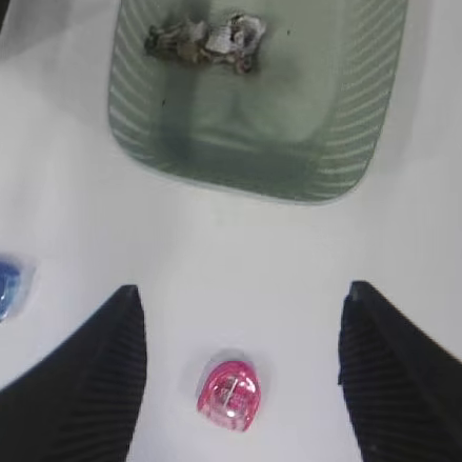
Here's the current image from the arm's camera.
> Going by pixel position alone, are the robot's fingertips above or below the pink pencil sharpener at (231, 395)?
In the photo, the robot's fingertips are above the pink pencil sharpener at (231, 395).
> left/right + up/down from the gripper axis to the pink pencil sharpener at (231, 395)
Go 0.4 centimetres to the left and 18.7 centimetres down.
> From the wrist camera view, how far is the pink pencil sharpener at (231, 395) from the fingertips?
I'd put it at 24.0 centimetres.
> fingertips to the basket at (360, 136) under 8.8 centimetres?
no
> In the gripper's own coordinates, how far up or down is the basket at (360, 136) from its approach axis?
The up/down offset of the basket at (360, 136) from the tool axis, in the tool frame, is 2.5 centimetres down.
